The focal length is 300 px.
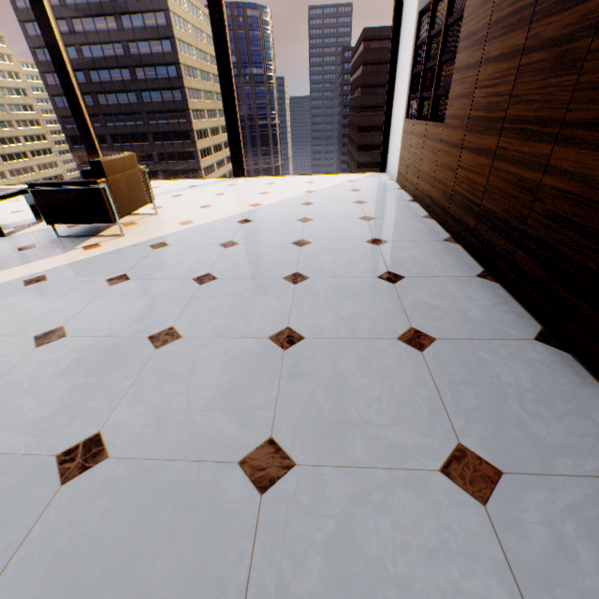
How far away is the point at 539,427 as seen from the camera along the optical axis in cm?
123

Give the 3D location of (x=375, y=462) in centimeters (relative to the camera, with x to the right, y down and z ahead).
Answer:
(29, 62, 113)

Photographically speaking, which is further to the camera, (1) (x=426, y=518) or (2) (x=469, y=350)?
(2) (x=469, y=350)

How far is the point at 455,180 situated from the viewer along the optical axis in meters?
2.88

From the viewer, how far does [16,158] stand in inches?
2977

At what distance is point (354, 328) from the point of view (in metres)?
1.83

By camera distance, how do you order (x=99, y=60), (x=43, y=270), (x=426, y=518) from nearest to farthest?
1. (x=426, y=518)
2. (x=43, y=270)
3. (x=99, y=60)

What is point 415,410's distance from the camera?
132cm

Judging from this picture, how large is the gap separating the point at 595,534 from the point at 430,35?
15.8ft

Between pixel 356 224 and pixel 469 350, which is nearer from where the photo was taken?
pixel 469 350

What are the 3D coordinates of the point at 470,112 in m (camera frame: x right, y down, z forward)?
(1.47, -1.61, 2.59)

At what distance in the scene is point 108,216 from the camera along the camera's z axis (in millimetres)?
3264

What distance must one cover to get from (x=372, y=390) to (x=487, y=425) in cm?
48

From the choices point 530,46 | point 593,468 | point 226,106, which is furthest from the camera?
point 226,106

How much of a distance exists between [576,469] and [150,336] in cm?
210

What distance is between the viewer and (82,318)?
2047 mm

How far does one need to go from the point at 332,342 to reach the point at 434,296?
879 mm

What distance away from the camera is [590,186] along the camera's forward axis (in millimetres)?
1433

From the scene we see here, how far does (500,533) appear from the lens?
3.05ft

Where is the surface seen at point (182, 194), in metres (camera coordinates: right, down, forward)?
(-2.02, -1.83, 5.20)

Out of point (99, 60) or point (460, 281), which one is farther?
point (99, 60)

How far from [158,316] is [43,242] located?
2.49 metres

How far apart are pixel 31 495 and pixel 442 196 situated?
12.3ft
